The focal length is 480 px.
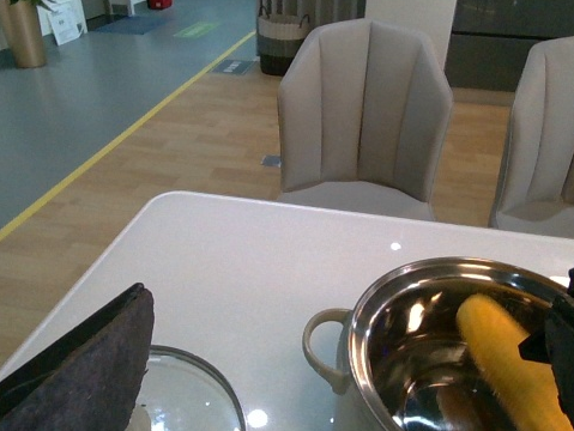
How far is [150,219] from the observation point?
0.789 metres

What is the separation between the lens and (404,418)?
431mm

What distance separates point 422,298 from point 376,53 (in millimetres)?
1043

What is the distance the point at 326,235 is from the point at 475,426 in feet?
1.259

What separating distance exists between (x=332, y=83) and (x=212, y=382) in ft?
3.411

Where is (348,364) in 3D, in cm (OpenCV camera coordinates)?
(4.6, 11.2, 36.0)

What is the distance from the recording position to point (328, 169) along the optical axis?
1483 mm

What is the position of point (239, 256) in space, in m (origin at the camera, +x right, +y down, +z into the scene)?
(-0.070, 0.061, 0.709)

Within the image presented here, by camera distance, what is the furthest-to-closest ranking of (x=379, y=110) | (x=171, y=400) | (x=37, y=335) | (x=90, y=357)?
(x=379, y=110)
(x=37, y=335)
(x=171, y=400)
(x=90, y=357)

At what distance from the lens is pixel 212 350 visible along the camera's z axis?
56.1 cm

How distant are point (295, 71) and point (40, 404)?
4.307 ft

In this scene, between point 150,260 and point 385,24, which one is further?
point 385,24

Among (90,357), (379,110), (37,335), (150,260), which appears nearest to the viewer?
(90,357)

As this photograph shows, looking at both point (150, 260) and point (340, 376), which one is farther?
point (150, 260)

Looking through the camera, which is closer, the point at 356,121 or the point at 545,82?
the point at 545,82

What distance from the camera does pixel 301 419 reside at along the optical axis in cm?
48.1

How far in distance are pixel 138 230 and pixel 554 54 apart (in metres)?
1.083

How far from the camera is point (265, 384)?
20.34 inches

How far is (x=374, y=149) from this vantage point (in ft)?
4.709

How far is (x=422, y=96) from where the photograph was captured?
1273 millimetres

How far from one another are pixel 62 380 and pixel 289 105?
1295mm

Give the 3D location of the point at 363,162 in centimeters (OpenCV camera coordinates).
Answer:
(23.8, -16.5, 147.3)

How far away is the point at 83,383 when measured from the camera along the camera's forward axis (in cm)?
7.5
